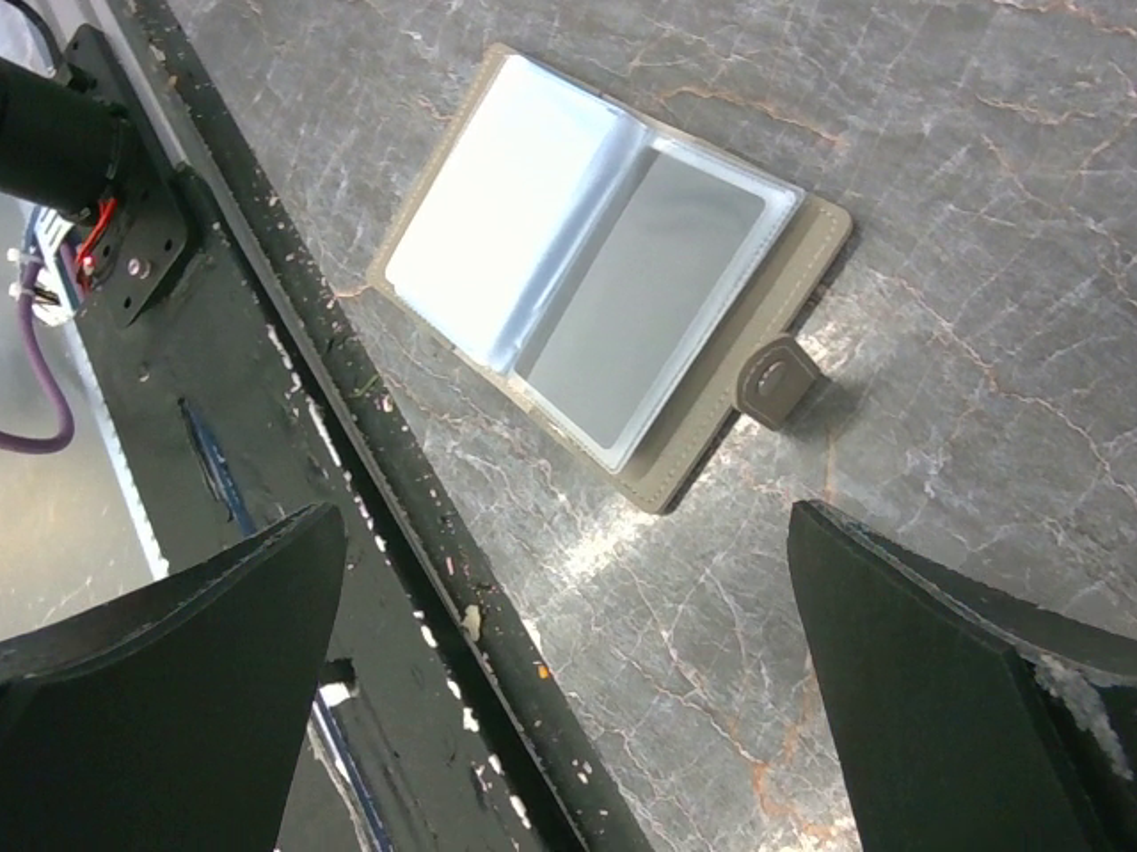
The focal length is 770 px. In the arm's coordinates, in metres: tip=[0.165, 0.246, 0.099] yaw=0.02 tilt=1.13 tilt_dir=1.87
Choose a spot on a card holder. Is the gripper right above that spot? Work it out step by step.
Card holder: pixel (599, 256)
Where the gripper would land: (721, 530)
Offset right in the picture ≈ -0.033 m
Offset up in the picture ≈ 0.088 m
Picture right, in the arm's axes = (cos(yaw), sin(yaw)) = (cos(0.02), sin(0.02)) = (1.000, 0.020)
Picture up, in the arm's axes = (-sin(yaw), cos(yaw)) = (-0.020, 1.000)
Move = offset right × picture right + offset up × picture up = -0.033 × (1.000, 0.020) + 0.088 × (-0.020, 1.000) = (-0.035, 0.087) m
Goal = tip + move = (0.165, 0.246) + (-0.035, 0.087) = (0.130, 0.333) m
Length of the move = √((-0.035)² + 0.087²) = 0.094 m
Lined up (within 0.02 m)? 0.094 ≥ 0.02, so no
